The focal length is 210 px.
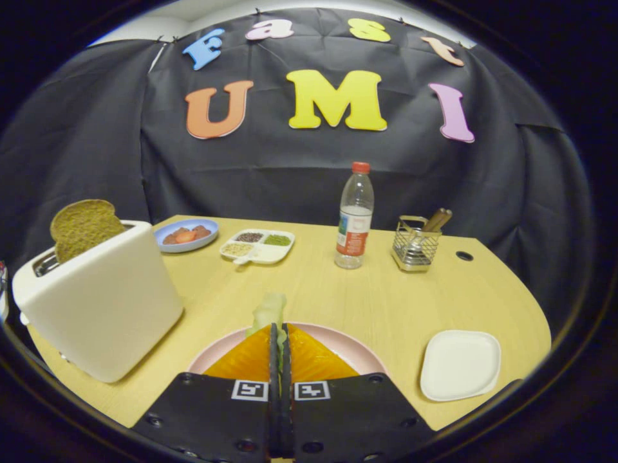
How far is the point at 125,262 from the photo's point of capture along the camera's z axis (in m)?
0.149

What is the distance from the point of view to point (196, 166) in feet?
2.364

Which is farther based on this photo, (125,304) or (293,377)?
(125,304)

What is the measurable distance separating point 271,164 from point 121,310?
0.686m

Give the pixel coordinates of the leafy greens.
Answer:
(270,312)

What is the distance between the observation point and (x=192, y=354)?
0.613 feet

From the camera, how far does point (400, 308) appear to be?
11.78 inches

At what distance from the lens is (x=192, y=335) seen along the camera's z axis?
0.217 meters

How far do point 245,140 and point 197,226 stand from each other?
1.350ft

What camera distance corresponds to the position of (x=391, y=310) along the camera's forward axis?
11.66 inches

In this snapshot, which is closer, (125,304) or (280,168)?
(125,304)

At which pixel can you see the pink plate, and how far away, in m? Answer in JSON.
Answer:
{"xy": [350, 347], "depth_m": 0.202}

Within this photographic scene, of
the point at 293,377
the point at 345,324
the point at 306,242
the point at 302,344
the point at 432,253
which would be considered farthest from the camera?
the point at 306,242

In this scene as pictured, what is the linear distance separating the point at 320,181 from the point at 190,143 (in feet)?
1.884

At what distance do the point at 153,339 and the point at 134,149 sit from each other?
3.113 ft

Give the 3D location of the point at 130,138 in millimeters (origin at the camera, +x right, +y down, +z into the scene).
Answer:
(-787, -499, 565)

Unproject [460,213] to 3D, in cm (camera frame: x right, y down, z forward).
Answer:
(62.9, -8.9, 67.8)

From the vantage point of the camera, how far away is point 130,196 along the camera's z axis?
2.138ft

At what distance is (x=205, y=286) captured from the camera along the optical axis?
32.8cm
